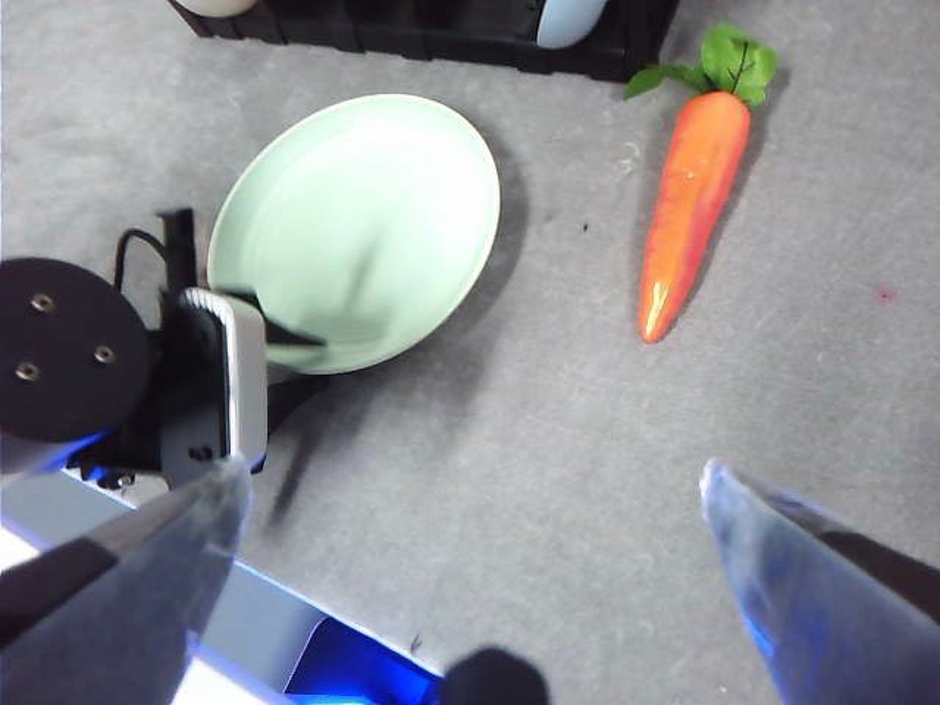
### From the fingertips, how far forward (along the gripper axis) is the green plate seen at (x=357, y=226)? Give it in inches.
~12.8 inches

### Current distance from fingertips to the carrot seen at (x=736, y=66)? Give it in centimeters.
~32.9 centimeters

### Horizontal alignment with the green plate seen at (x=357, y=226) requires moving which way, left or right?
left

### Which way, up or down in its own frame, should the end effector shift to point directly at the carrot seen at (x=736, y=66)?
up

